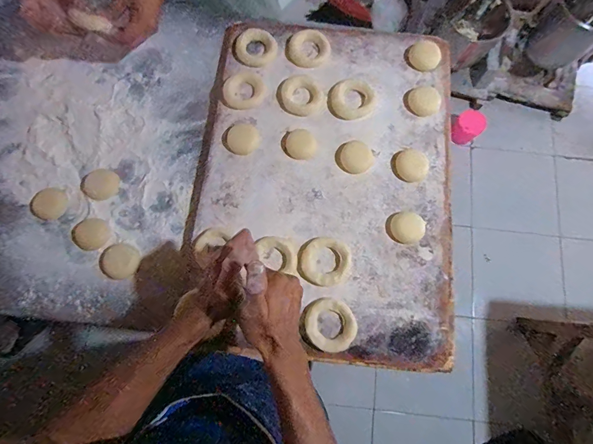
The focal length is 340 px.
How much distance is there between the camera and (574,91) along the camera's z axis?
5.296 feet

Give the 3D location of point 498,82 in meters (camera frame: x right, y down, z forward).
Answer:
(0.938, -0.646, 1.559)

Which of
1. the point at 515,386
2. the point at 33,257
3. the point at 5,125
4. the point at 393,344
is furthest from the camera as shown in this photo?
the point at 515,386

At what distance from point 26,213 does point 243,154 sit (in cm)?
39.7

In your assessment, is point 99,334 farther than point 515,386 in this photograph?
No

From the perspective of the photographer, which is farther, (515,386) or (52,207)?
(515,386)

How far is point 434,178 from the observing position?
0.575 m

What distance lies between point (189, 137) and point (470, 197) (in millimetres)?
1349

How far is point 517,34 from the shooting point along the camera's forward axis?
4.679 feet

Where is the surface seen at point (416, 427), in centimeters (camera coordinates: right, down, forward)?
(48.8, 83.6, 137.0)

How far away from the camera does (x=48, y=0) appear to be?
517 millimetres

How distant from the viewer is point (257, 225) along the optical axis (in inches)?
21.48

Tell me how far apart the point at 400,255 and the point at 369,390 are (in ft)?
3.503

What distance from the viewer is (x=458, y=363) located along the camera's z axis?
1.399 m

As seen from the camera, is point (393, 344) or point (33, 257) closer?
point (393, 344)

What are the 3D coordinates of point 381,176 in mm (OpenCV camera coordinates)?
(146, -78, 577)

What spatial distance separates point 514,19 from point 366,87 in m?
1.247

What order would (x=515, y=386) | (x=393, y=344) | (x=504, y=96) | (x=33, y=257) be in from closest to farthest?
(x=393, y=344) < (x=33, y=257) < (x=515, y=386) < (x=504, y=96)

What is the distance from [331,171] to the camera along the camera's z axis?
57.8 cm

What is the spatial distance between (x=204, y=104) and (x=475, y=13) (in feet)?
4.428

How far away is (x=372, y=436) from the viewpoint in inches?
52.30

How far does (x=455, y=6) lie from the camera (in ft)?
4.695

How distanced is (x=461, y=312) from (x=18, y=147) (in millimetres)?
1542
